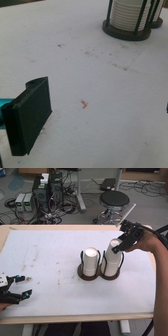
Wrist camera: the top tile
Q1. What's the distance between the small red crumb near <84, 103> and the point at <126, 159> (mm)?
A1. 70 mm

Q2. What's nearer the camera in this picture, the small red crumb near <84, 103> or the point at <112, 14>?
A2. the small red crumb near <84, 103>

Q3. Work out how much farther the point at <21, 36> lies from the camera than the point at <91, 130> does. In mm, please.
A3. 144 mm

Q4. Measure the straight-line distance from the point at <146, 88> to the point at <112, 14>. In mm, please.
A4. 194 mm

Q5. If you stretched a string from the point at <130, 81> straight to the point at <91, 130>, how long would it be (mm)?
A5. 94 mm

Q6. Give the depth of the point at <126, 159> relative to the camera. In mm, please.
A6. 123 mm

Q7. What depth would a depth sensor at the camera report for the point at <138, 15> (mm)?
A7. 282 mm

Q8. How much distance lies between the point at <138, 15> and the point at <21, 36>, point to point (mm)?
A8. 222 mm

